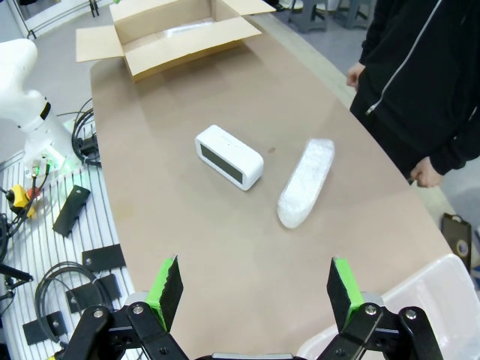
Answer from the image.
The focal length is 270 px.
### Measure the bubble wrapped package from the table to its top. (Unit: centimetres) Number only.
7.8

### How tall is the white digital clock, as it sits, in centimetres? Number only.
7.0

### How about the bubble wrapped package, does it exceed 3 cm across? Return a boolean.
true

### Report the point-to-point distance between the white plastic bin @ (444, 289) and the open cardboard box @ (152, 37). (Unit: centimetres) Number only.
107.7

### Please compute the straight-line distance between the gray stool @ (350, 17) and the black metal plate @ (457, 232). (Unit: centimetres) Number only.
228.8

